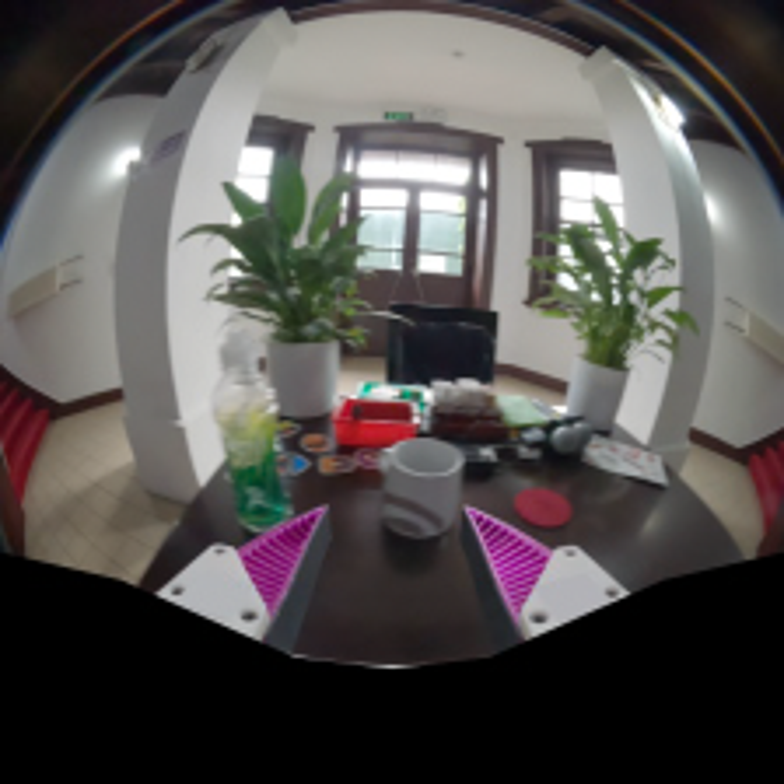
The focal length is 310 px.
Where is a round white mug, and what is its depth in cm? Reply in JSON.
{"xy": [425, 484], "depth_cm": 27.3}
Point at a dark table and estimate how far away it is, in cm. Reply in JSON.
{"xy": [386, 596], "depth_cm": 22.6}
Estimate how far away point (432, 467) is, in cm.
33.3
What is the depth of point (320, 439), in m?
0.482
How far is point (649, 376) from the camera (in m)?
0.928
